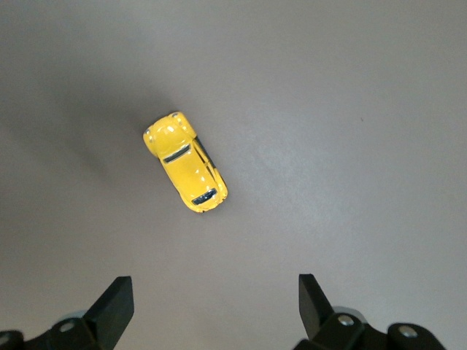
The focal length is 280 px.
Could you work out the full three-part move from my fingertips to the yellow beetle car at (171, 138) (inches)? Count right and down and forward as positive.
-1.8, -3.2, +4.0
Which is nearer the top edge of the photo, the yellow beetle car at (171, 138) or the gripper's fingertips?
the yellow beetle car at (171, 138)
